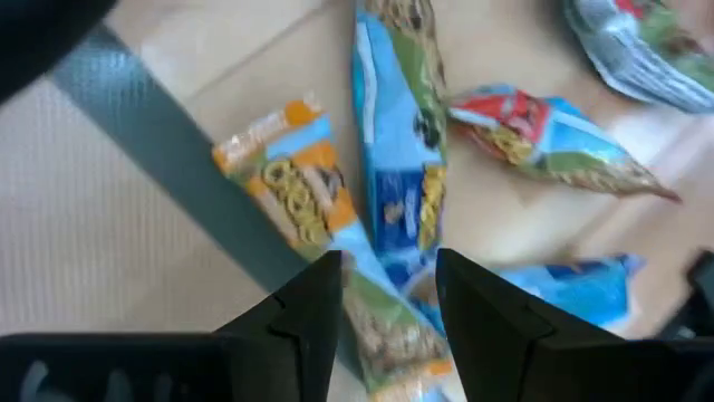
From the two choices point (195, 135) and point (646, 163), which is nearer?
point (195, 135)

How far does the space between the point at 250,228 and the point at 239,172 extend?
0.027 metres

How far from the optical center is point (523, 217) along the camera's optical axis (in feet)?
0.610

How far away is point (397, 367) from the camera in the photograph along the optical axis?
153mm

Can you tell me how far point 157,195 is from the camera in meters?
0.131

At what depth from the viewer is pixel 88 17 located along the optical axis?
0.115 metres

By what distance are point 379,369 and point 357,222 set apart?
6.6cm

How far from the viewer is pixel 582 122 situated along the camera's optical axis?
0.162 metres

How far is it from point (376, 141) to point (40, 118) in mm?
112

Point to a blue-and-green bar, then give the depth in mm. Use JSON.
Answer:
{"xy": [397, 168], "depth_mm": 134}

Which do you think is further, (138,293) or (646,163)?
(646,163)

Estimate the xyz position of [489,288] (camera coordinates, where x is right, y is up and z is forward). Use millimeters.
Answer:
(28, -18, 78)

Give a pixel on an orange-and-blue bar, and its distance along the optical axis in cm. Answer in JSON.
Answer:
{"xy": [292, 183], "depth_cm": 12.7}

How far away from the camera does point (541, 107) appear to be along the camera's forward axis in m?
0.147

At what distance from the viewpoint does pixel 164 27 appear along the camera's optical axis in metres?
0.122

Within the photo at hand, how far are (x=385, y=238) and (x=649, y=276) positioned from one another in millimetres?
199

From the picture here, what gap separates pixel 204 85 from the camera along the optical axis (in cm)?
12.9

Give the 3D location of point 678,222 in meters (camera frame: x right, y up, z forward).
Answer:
(0.203, -0.011, 0.227)
